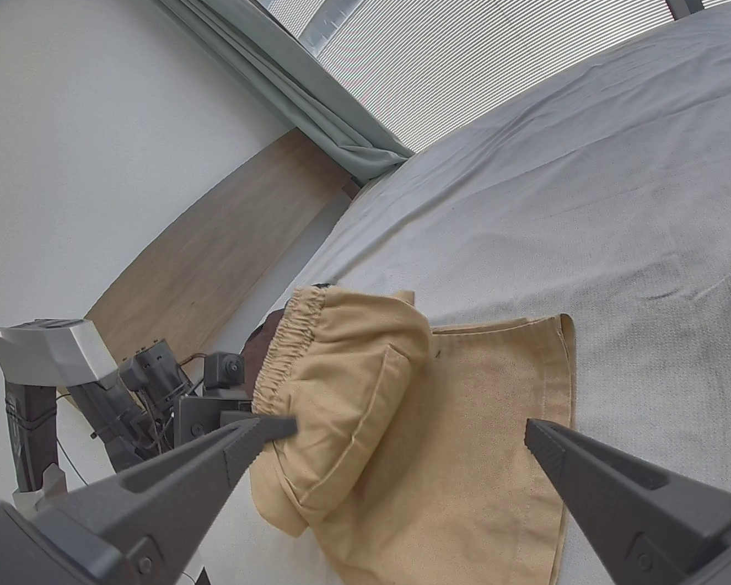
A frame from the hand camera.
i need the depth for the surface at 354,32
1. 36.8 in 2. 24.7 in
1. 36.8 in

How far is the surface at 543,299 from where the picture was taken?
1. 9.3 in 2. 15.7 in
1. 9.3 in

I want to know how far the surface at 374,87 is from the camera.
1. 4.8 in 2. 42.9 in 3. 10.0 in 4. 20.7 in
2. 42.9 in

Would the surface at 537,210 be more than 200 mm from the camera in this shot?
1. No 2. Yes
2. Yes

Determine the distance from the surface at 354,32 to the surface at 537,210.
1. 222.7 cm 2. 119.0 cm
2. 119.0 cm

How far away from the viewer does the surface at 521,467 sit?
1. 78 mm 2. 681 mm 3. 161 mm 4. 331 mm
3. 161 mm

